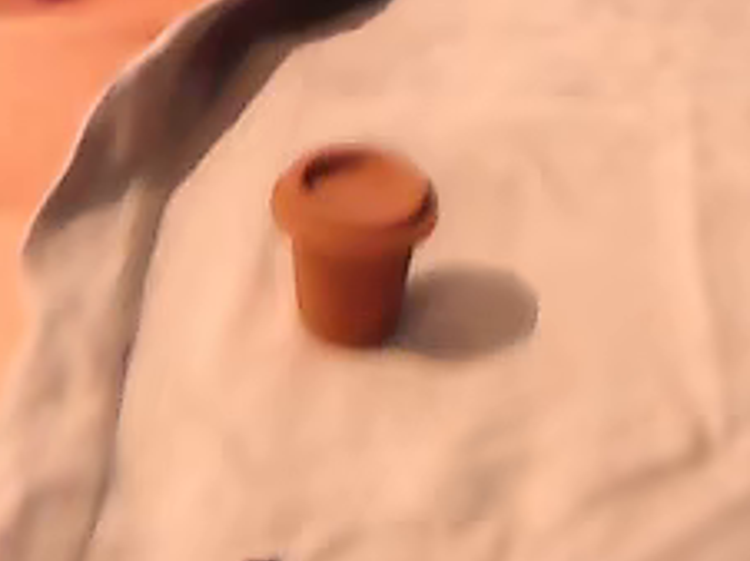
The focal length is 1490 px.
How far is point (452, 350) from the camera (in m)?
0.285
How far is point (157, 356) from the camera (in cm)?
28.4
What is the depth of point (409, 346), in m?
0.286
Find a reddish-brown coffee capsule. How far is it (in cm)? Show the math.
Location: (353, 204)
Opposite edges: (309, 331), (376, 147)
Size in pixels = √((376 − 309)² + (331 − 147)²) = 196 px
Actual size ≈ 3.7 cm
Distance from the camera = focal length × actual size ÷ size in pixels = 1490 × 3.7 ÷ 196 = 28.1 cm
